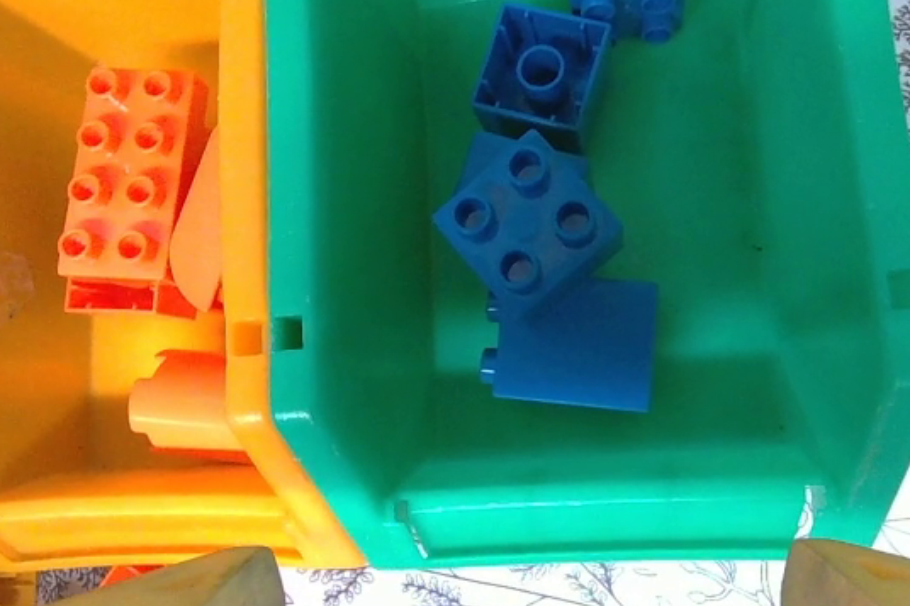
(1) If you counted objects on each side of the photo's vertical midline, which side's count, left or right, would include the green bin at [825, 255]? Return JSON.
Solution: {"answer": "right"}
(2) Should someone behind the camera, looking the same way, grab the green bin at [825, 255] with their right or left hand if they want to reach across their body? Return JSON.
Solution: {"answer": "left"}
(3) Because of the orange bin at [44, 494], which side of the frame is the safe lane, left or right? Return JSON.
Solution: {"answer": "right"}
